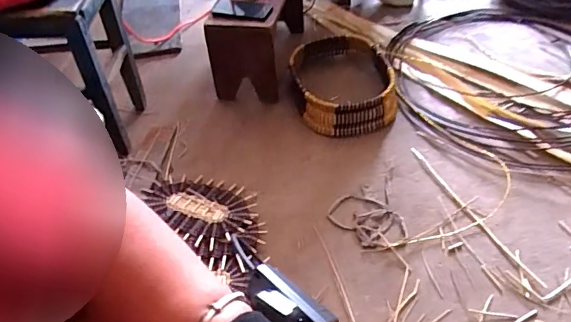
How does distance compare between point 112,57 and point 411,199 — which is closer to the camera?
point 411,199

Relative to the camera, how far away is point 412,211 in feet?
3.742

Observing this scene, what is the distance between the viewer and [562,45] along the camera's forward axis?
1.600 m

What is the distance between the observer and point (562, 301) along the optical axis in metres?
0.963

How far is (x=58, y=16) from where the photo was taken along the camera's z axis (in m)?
1.068

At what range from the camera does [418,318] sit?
37.45 inches

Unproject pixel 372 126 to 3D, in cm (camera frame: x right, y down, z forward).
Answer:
(24.1, -9.5, 134.4)

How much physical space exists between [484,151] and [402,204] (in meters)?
0.294

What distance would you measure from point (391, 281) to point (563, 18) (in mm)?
1305

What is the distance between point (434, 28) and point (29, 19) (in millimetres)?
1287

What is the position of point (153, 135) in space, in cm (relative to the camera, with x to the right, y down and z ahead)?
(-40.3, -7.8, 143.5)

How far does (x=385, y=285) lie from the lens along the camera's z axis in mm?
1006

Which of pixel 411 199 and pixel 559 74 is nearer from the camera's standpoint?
pixel 411 199

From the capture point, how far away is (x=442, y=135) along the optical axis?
132.8 cm

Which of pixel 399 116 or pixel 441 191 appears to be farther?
pixel 399 116

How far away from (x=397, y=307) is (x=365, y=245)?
0.163 m

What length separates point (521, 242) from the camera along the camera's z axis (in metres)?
1.071

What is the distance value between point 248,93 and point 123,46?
0.408 m

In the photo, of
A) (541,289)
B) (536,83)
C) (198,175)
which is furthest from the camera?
(536,83)

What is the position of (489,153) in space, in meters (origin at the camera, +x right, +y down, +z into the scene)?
(0.531, -0.018, 1.257)

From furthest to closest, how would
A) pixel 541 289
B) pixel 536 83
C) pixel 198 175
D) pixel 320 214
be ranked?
pixel 536 83
pixel 198 175
pixel 320 214
pixel 541 289

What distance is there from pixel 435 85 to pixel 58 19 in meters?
1.053

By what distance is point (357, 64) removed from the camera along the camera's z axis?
153.7 centimetres
